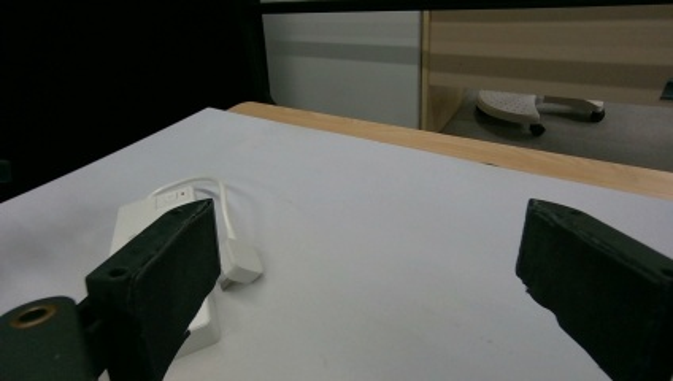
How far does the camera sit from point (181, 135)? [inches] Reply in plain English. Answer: Point (181, 135) is at a depth of 24.1 inches.
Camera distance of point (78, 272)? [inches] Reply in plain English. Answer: Measured from the camera, point (78, 272) is 13.8 inches away.
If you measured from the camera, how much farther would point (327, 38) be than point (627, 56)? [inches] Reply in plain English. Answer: The difference in camera distance, point (327, 38) minus point (627, 56), is 19.2 inches.
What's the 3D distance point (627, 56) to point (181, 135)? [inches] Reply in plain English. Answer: Measured in 3D, the distance from point (627, 56) to point (181, 135) is 52.9 inches.
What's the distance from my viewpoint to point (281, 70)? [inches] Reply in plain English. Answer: Seen from the camera, point (281, 70) lies at a depth of 71.1 inches.
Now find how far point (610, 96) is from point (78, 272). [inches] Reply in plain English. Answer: The distance from point (78, 272) to point (610, 96) is 59.7 inches.
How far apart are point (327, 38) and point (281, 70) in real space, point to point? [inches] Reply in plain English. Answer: The Euclidean distance from point (327, 38) to point (281, 70) measures 13.3 inches.
